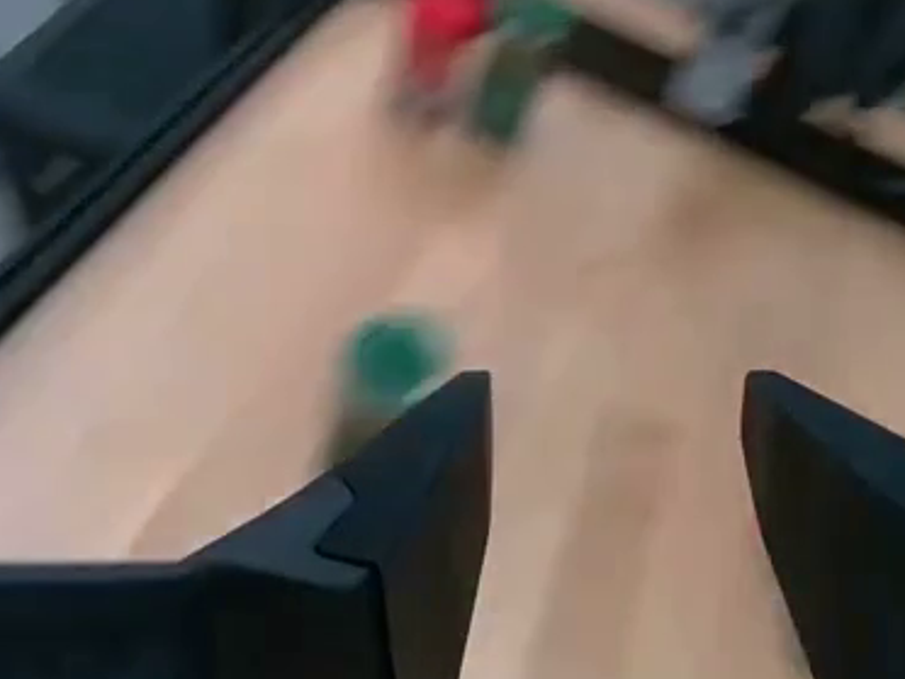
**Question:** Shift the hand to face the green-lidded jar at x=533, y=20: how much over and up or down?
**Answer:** left by 0.02 m; up by 0.04 m

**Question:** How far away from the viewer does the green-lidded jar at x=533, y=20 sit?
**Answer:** approx. 0.50 m

